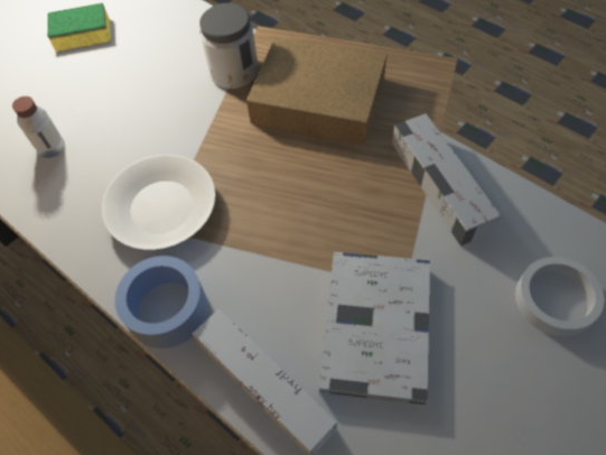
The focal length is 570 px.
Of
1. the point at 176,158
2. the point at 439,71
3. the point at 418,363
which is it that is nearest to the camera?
the point at 418,363

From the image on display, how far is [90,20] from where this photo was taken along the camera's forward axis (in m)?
0.968

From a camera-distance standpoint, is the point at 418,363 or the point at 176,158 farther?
the point at 176,158

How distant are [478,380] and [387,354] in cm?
11.0

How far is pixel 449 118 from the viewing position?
6.444ft

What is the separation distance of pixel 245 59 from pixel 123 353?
101.4cm

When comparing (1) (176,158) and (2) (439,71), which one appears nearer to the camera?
(1) (176,158)

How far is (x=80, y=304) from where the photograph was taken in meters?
1.659

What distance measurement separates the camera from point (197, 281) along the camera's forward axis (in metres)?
0.688

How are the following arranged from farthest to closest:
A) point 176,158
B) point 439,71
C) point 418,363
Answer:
point 439,71, point 176,158, point 418,363

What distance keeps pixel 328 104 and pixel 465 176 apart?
0.218 metres

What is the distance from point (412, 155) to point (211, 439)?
0.995 meters

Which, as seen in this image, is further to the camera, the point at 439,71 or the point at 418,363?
the point at 439,71

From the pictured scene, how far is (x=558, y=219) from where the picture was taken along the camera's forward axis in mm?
767

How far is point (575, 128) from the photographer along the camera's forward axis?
1.917m

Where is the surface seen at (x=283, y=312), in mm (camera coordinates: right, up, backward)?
(-24, -106, -714)

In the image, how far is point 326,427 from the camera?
0.604m

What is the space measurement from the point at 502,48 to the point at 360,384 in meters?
1.827

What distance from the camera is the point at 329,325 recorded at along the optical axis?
26.85 inches

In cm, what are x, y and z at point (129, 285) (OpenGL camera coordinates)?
(-21.1, -7.0, -68.9)

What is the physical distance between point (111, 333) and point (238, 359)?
1.079 meters

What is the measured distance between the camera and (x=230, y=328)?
667 mm

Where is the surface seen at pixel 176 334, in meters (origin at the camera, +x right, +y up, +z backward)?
(-0.150, -0.127, -0.671)
